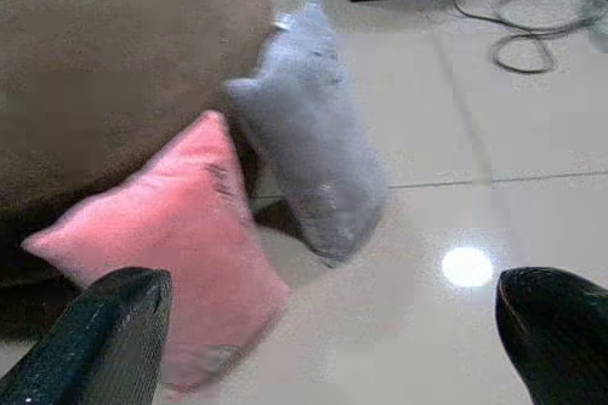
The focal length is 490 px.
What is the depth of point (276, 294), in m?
0.852
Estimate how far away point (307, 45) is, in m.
0.777
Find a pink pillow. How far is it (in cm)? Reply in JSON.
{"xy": [181, 249], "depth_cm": 62.7}
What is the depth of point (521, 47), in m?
1.316
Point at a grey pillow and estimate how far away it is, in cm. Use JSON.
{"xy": [317, 157], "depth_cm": 80.8}
